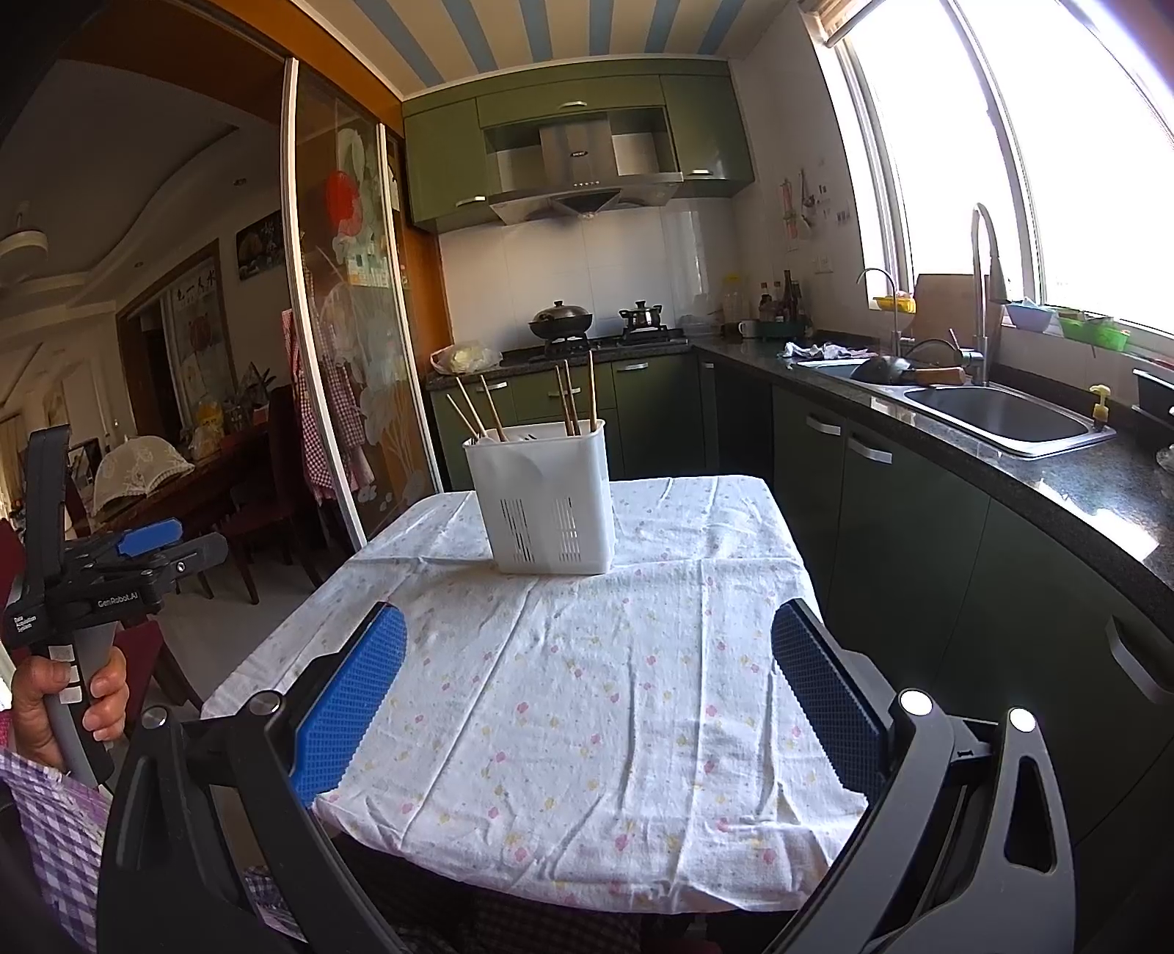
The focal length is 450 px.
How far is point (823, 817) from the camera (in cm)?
18.3
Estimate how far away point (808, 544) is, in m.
1.035
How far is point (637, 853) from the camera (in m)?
0.193
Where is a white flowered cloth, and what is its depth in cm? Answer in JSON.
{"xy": [605, 743], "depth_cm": 27.7}
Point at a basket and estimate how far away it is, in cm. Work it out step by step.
Position in the image: (544, 492)
Edges: (533, 425), (547, 573)
Apparent size = √((547 - 533)² + (573 - 425)²) = 149 px
Physical size ≈ 16.4 cm
Distance = focal length · physical size / apparent size = 450 · 16.4 / 149 = 49.5 cm
